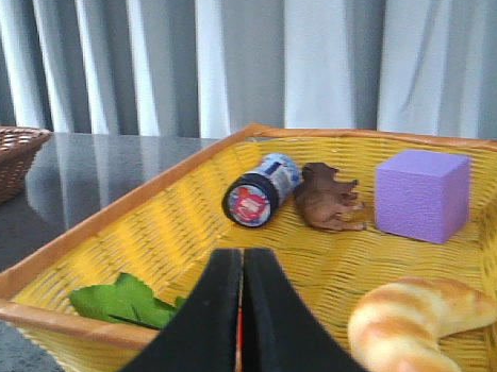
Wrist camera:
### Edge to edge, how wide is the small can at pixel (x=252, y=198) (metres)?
I'd put it at 0.043 metres.

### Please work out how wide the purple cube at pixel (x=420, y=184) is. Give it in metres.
Just about 0.081 metres.

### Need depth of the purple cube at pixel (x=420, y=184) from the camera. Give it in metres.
The camera is 0.430 metres from the purple cube at pixel (x=420, y=184).

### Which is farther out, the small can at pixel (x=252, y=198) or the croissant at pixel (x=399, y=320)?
That would be the small can.

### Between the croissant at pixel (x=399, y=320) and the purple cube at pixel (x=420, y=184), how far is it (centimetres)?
I get 17.3 centimetres.

